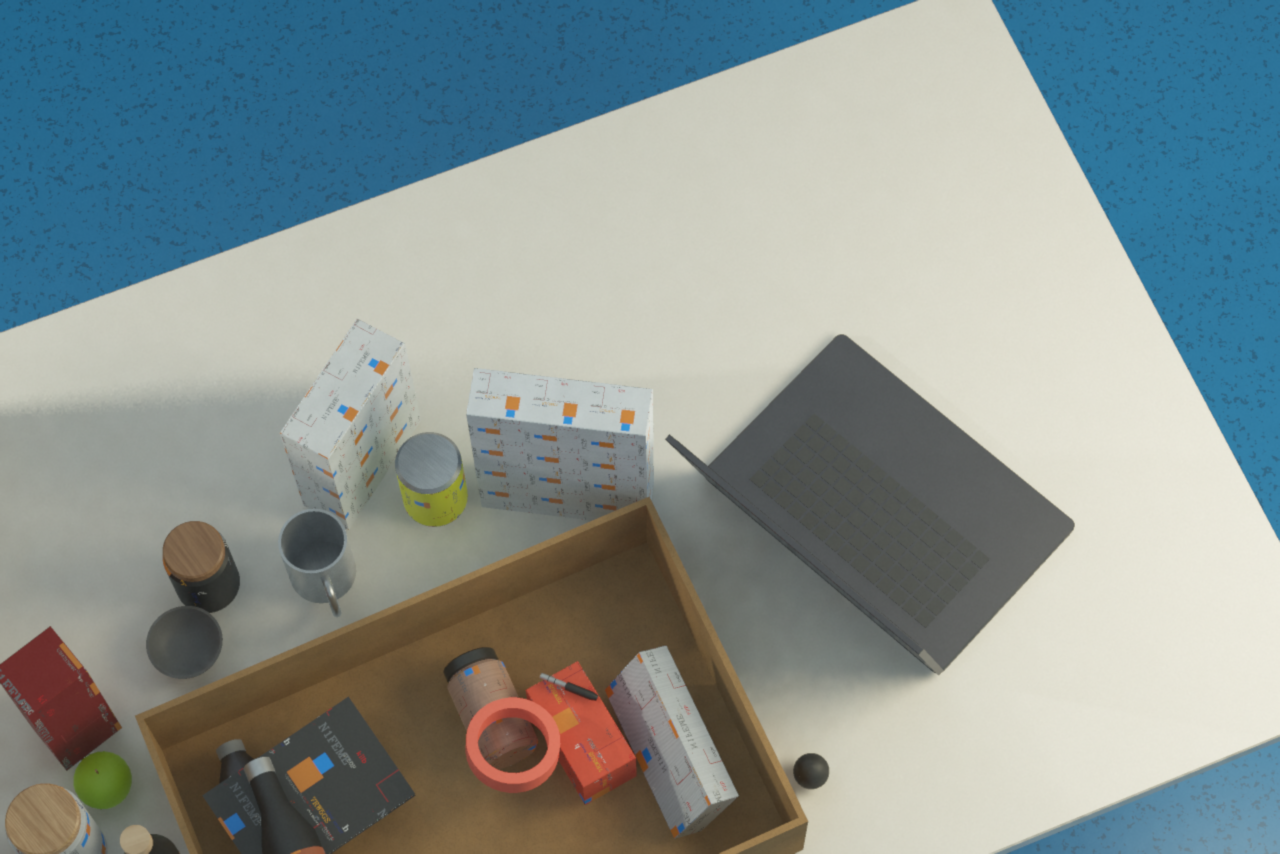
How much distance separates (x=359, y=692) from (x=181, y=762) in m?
0.21

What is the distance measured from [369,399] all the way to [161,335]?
0.38 metres

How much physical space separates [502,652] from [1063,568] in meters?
0.64

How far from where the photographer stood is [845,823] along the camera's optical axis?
9.991 feet

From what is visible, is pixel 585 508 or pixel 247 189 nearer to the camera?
pixel 585 508

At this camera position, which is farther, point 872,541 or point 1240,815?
point 1240,815

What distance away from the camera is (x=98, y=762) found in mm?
3021

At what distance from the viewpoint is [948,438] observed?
3207 millimetres

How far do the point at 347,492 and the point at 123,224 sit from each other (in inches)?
41.88

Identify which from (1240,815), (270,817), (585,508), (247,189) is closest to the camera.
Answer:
(270,817)

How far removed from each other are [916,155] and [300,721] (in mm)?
997

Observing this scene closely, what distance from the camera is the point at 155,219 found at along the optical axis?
13.184 ft

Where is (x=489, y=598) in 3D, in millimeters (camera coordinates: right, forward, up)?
(-167, 3109, -190)

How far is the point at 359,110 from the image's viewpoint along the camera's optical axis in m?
4.08

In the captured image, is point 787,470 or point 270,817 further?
point 787,470

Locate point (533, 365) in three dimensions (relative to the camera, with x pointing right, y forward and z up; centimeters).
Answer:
(-12.4, 326.0, 7.1)

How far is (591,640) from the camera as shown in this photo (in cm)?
312.6

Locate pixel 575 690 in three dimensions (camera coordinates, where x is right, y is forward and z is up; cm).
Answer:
(-6.9, 301.6, -28.3)

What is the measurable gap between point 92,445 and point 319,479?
0.32 m

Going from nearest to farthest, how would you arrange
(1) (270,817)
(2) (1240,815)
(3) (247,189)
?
1. (1) (270,817)
2. (2) (1240,815)
3. (3) (247,189)

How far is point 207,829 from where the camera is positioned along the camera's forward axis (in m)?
3.05

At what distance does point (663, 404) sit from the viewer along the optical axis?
3.24 metres

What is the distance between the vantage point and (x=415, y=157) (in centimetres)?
405.4
